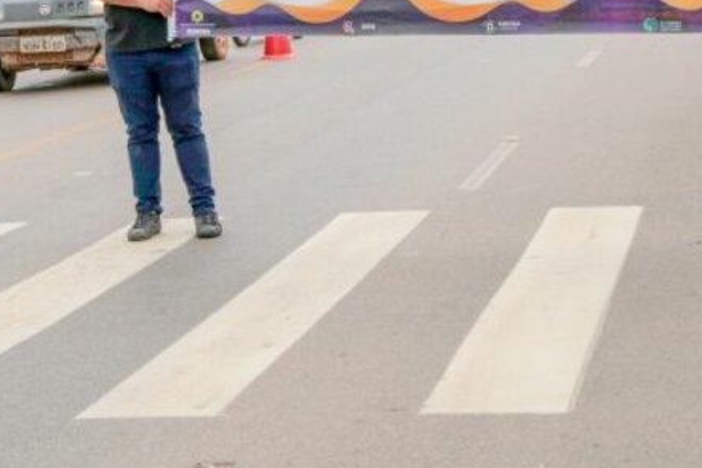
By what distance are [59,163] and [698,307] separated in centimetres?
684

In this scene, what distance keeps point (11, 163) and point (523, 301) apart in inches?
258

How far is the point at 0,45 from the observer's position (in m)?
20.0

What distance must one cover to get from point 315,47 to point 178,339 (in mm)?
16230

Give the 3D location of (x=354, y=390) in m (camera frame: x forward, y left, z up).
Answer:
(6.89, -0.01, -0.56)

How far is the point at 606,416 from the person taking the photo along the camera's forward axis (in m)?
6.37

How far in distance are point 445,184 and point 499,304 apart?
364 cm

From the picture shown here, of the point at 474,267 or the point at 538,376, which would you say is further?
the point at 474,267

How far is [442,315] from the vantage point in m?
8.08

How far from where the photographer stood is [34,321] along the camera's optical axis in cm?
838

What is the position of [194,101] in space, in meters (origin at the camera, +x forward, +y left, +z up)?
(10.16, 0.83, 0.71)

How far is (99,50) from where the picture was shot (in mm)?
19909

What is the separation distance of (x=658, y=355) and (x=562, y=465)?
1493mm

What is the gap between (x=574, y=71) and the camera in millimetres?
18949

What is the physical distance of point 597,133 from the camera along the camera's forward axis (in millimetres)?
13950

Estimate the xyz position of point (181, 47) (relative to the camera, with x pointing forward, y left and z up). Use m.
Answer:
(10.12, 0.90, 0.99)

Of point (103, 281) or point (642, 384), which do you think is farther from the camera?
point (103, 281)

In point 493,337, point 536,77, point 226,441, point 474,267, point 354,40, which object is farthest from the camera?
point 354,40

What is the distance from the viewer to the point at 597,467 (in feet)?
19.0

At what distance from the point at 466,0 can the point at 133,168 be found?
1.98 m

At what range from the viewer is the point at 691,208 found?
10.5 meters

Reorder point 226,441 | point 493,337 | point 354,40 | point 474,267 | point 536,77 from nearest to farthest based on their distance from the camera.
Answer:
point 226,441 < point 493,337 < point 474,267 < point 536,77 < point 354,40

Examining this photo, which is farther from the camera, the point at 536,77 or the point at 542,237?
the point at 536,77
